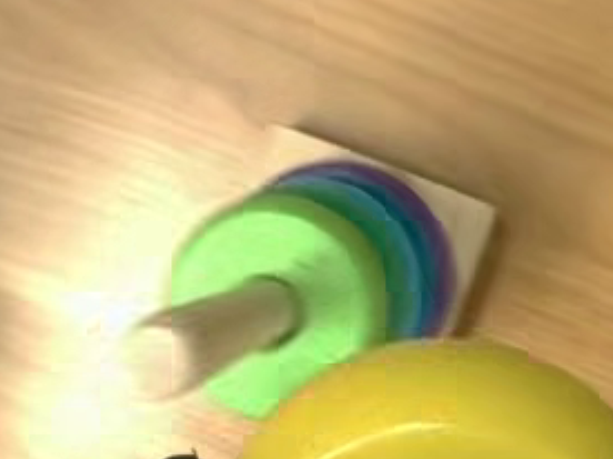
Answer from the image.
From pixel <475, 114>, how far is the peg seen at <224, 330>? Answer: 17.4 cm
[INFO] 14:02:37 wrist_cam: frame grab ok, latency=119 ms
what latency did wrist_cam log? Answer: 119 ms
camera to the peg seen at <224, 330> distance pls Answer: 16.7 cm
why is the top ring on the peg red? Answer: It isn't red, the top ring on the peg is light green.
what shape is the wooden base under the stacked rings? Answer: square, flat slab
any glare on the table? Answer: Yes, there's a bright glare on the wood at the left side.
